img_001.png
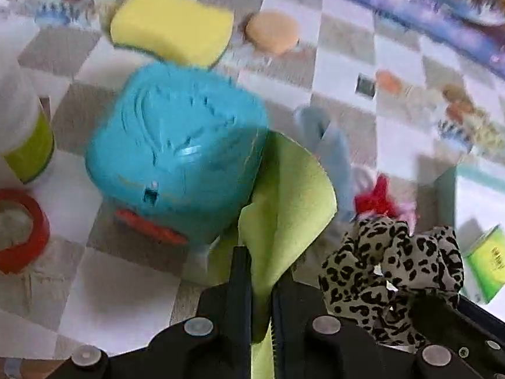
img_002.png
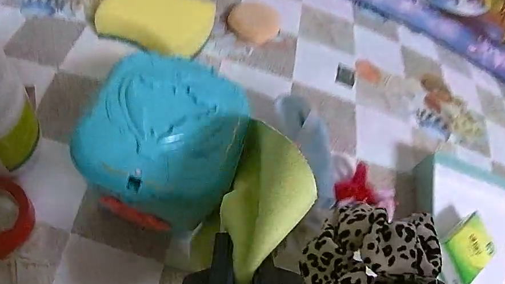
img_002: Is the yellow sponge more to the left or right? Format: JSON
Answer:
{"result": "left"}
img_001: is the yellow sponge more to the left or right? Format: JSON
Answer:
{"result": "left"}
